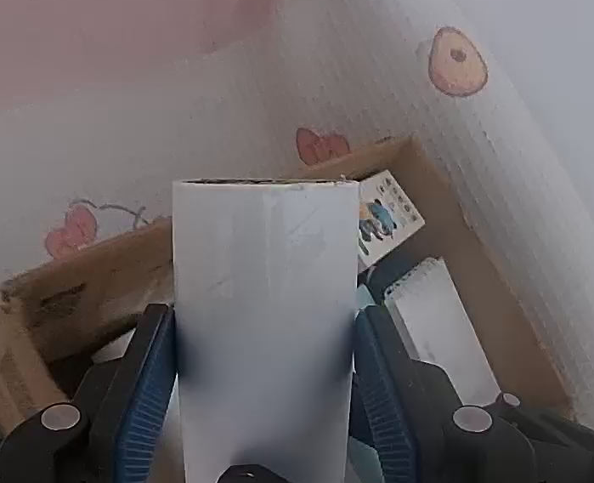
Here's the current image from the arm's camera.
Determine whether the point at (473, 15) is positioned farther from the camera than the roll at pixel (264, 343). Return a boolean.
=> true
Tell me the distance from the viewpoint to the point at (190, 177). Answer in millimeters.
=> 466 millimeters.
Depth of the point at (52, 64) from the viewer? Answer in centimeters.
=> Approximately 40.4 centimeters.
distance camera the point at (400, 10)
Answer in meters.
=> Estimated at 0.389 meters.
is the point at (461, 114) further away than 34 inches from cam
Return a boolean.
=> false
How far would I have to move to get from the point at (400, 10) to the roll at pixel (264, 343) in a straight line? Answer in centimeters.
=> It comes to 35.8 centimeters.
